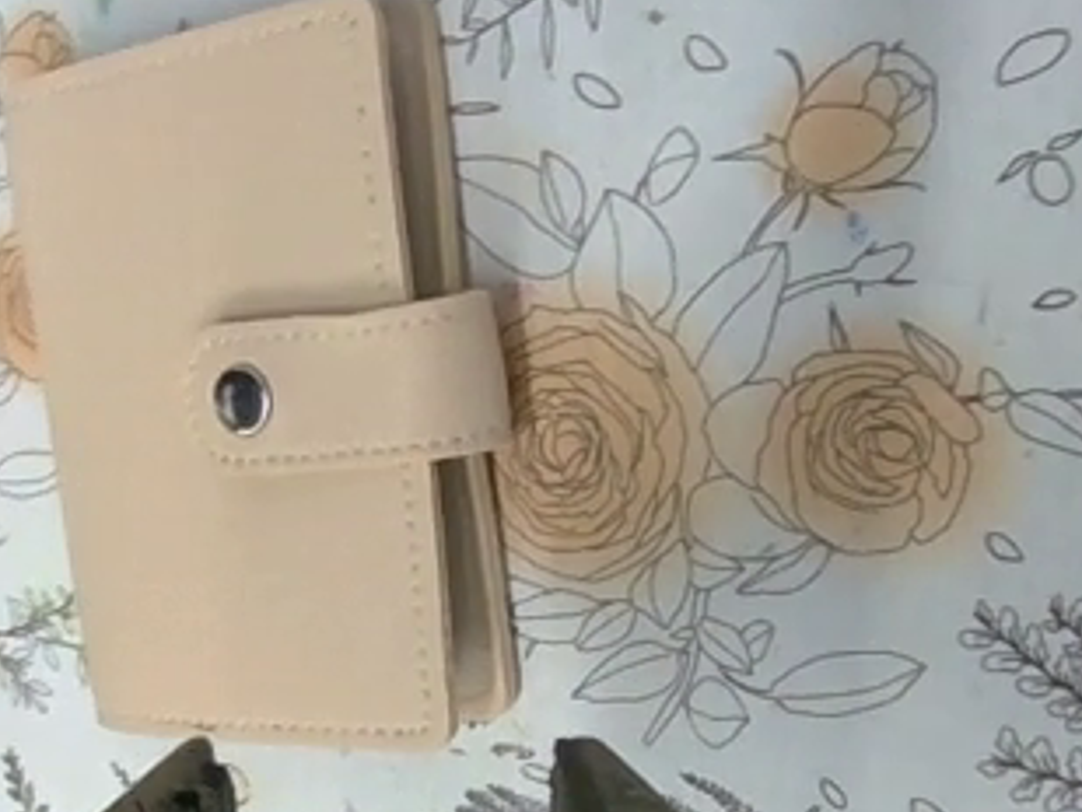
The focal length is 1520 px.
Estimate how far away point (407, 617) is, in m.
0.21
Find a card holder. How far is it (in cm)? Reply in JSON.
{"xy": [278, 379], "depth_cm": 21.0}
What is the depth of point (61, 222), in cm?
23.2
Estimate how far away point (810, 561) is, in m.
0.20
